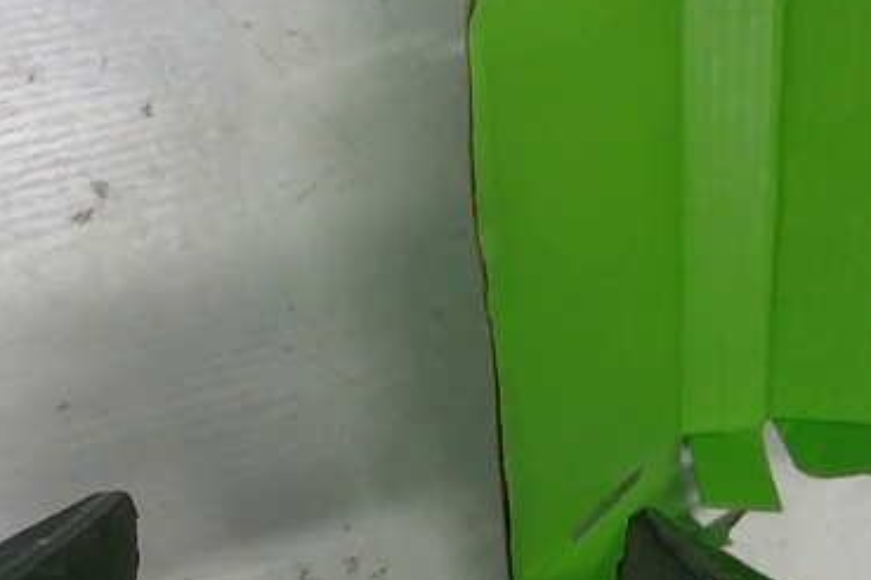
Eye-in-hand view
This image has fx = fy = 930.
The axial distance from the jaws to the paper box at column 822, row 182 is 9 centimetres.
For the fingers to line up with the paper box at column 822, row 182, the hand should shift 10 centimetres to the right.
